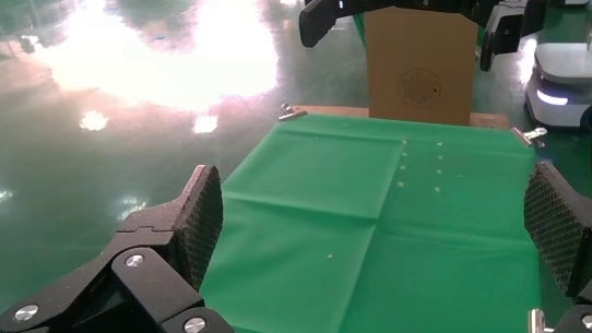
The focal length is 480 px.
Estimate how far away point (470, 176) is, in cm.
92.4
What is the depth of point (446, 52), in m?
1.561
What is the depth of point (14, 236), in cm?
182.7
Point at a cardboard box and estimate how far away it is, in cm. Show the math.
Pixel: (421, 67)
Endpoints: (367, 62), (473, 69)
Span in pixels = √((473 - 367)² + (69 - 62)²) = 106 px
Physical span ≈ 35.3 cm
Depth = focal length × physical span / span in pixels = 480 × 35.3 / 106 = 159.8 cm
